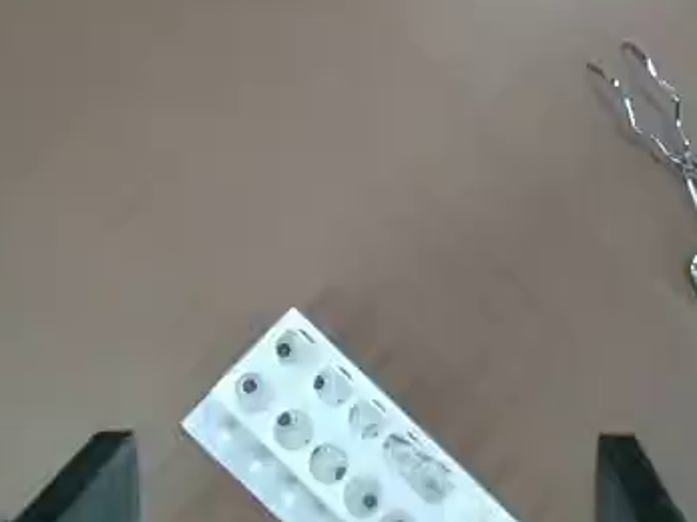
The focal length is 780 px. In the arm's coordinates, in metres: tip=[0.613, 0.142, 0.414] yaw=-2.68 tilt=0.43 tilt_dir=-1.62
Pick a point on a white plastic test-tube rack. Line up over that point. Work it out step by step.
White plastic test-tube rack: pixel (296, 422)
Spot straight below the gripper: (290, 410)
Gap right in the image ≈ 0.004 m
Gap up in the image ≈ -0.007 m
Image right, in the arm's axes = (cos(yaw), sin(yaw)) = (cos(-2.68), sin(-2.68)) = (-0.895, -0.445)
Image up, in the arm's axes = (-sin(yaw), cos(yaw)) = (0.445, -0.895)
Move = gap right * image right + gap up * image up = 0.004 * (-0.895, -0.445) + (-0.007) * (0.445, -0.895) = (-0.007, 0.004) m
New position = tip + move = (0.613, 0.142) + (-0.007, 0.004) = (0.606, 0.146) m
Distance to move = sqrt((-0.007)^2 + 0.004^2) = 0.008 m
Already lined up (within 0.02 m)? 0.008 < 0.02, so yes
